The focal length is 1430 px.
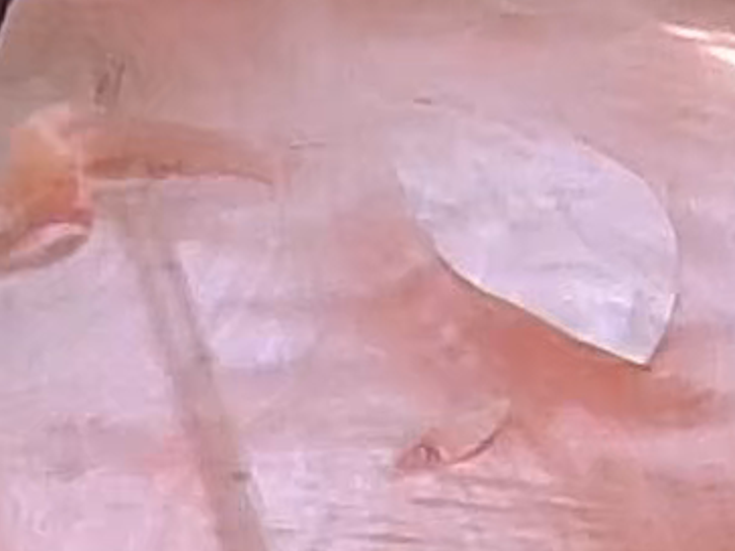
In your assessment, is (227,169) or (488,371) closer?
(488,371)

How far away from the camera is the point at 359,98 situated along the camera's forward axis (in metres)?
1.71

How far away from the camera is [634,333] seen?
50.92 inches

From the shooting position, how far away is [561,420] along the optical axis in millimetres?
1169

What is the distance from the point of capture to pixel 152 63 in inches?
71.39

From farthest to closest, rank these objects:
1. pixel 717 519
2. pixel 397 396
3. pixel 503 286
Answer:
pixel 503 286 > pixel 397 396 > pixel 717 519

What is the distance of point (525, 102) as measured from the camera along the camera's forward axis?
179.6 centimetres

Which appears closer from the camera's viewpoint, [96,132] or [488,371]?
[488,371]

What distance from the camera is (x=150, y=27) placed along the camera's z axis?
1939 millimetres

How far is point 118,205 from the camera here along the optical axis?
1.49 metres

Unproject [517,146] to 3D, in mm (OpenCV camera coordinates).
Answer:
(178, -152, 1695)

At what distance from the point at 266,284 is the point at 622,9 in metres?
0.97

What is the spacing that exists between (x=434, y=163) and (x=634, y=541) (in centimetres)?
68.2

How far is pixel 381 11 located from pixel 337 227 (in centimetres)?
60.1

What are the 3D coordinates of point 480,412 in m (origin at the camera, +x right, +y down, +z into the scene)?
(0.094, 0.113, 1.176)

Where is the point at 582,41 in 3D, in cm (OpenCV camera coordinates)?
(29.5, -32.0, 196.4)

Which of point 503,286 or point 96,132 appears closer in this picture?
point 503,286

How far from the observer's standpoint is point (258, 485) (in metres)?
1.08

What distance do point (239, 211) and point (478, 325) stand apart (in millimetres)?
317

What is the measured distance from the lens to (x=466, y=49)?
6.184 feet

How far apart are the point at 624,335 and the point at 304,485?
0.36m

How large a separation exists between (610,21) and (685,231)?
63.1 cm

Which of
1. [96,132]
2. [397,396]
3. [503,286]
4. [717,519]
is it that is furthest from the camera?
[96,132]
